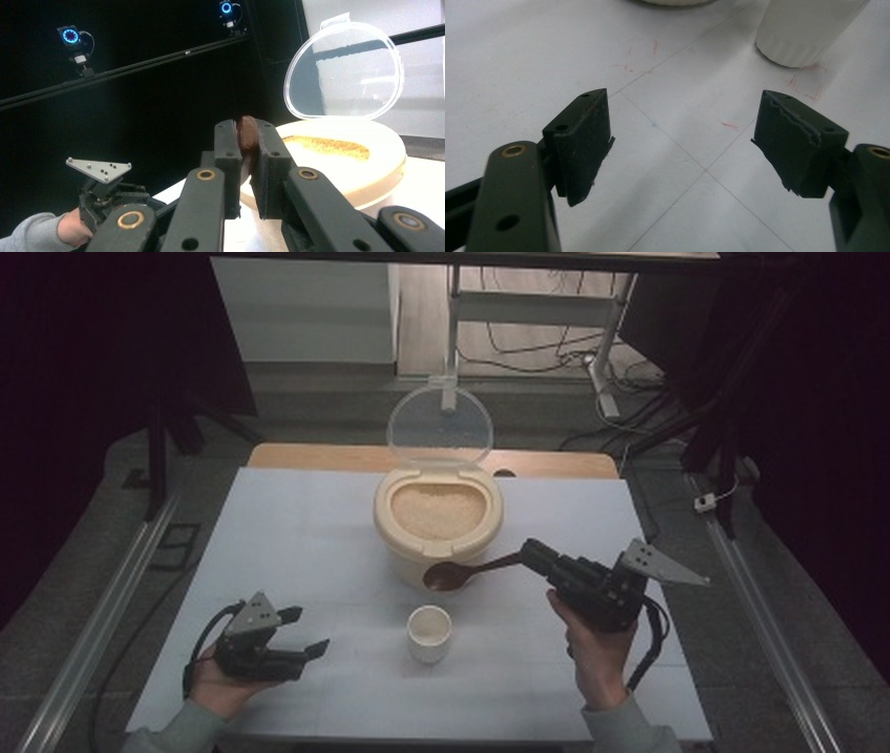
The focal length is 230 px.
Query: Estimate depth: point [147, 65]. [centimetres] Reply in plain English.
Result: Maybe 120.3 cm.
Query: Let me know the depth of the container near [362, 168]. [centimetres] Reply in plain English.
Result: The container near [362, 168] sits about 21.5 cm away.
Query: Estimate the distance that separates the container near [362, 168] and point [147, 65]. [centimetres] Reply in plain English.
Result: Somewhere around 117.6 cm.
